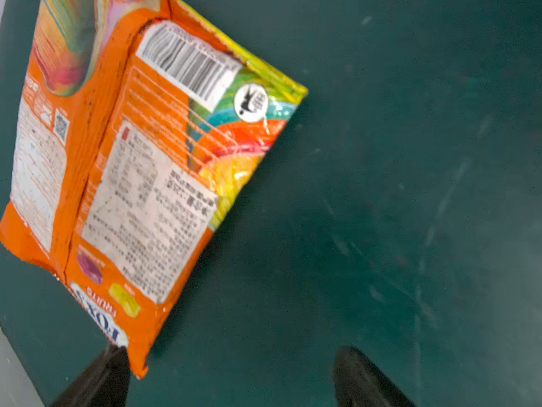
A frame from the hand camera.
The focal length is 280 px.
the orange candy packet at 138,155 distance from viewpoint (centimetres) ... 10.3
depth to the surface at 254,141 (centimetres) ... 9.3
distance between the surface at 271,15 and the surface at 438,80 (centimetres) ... 5.6
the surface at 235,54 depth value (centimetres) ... 9.0
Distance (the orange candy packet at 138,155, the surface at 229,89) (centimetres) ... 4.3
